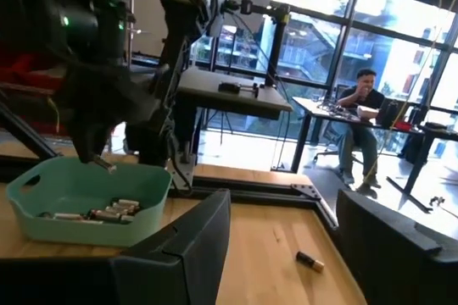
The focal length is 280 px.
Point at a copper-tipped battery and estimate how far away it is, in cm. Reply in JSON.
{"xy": [304, 258], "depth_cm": 45.7}
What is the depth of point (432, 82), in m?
3.566
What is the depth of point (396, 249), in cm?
6.7
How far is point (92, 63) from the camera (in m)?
0.328
